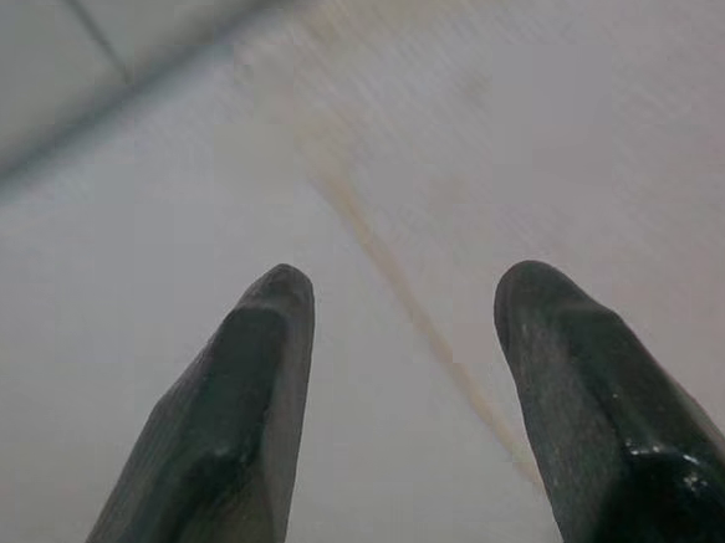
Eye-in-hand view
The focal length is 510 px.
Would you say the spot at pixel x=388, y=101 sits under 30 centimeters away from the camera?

Yes.

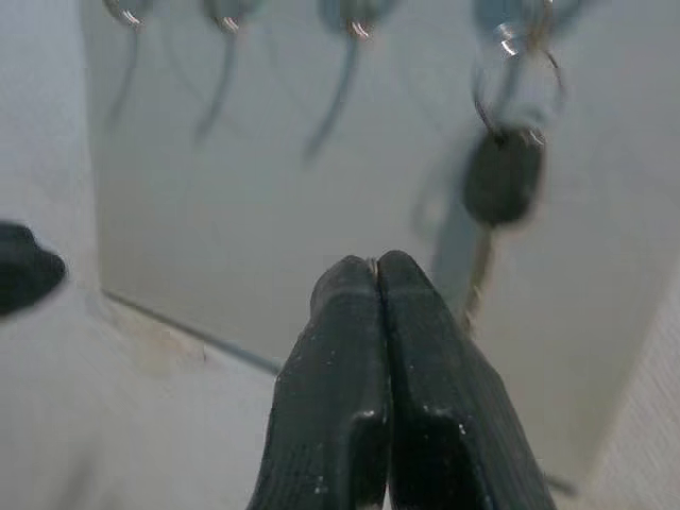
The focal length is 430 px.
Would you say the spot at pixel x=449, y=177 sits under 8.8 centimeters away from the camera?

No.

